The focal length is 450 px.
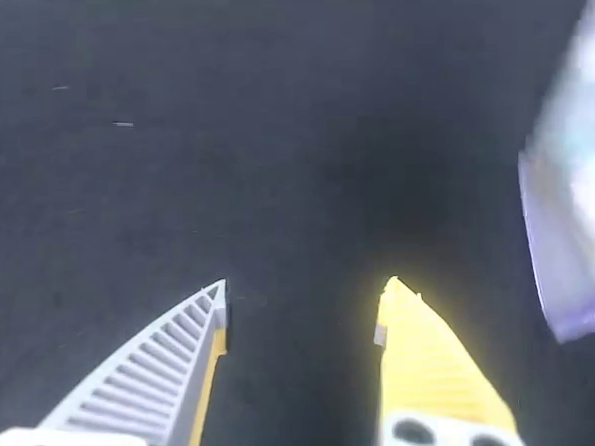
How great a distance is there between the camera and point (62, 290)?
25.1 centimetres

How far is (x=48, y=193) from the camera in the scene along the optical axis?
24.8 cm

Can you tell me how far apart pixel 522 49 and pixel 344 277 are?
0.19 m

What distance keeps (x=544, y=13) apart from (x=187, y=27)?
228mm

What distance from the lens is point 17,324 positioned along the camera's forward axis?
0.811ft

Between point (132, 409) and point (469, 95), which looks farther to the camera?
point (469, 95)

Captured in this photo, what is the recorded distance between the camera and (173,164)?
0.26 m

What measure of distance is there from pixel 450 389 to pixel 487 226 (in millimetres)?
223

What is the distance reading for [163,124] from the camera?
258 millimetres

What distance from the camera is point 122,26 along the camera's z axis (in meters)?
0.25

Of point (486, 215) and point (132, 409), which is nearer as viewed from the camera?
point (132, 409)

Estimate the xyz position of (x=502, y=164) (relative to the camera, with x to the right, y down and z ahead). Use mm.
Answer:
(131, -37, 296)

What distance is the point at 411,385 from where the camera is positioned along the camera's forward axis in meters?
0.09

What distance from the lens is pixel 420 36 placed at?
11.22 inches

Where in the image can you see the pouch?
[573, 229]

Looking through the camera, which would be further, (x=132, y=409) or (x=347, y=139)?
(x=347, y=139)

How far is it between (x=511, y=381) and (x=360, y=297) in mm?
114

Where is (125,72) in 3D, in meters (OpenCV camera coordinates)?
(-0.097, -0.085, 0.254)
